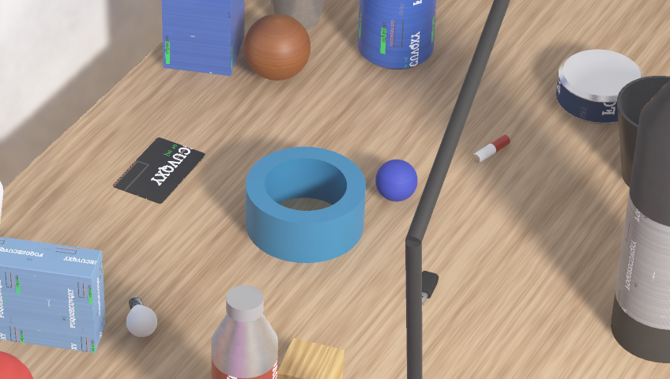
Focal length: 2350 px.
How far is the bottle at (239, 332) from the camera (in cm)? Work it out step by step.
Actual size ≈ 4.8 cm
Opposite edges: (214, 332), (274, 332)
Size in pixels = 274 − 214 = 60 px
Depth = focal length × actual size / size in pixels = 2350 × 4.8 / 60 = 188.0 cm
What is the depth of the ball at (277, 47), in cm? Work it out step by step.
Actual size ≈ 6.6 cm
Opposite edges: (277, 13), (277, 80)
Size in pixels = 80 − 13 = 67 px
Depth = focal length × actual size / size in pixels = 2350 × 6.6 / 67 = 231.5 cm
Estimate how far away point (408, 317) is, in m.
1.722
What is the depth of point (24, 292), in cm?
201.2
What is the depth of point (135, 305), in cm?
206.7
